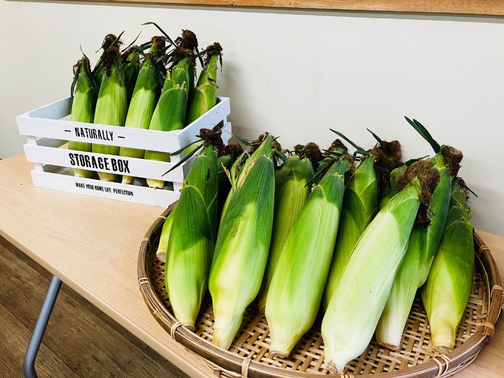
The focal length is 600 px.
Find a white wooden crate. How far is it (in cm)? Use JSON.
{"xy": [64, 159], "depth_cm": 111.0}
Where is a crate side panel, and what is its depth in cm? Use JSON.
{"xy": [105, 162], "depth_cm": 107.8}
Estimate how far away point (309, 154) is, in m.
0.940
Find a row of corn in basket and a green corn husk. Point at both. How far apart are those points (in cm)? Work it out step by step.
Row of corn in basket: at (320, 241), depth ≈ 80.3 cm
Green corn husk: at (418, 247), depth ≈ 81.6 cm
Offset across the image ≈ 13.4 cm
Depth offset = 81.6 − 80.3 = 1.3 cm
Distance = √(offset across the image² + depth offset²) = √(13.4² + 1.3²) = 13.5 cm
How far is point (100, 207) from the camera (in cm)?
109.7
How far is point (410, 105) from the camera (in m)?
1.019
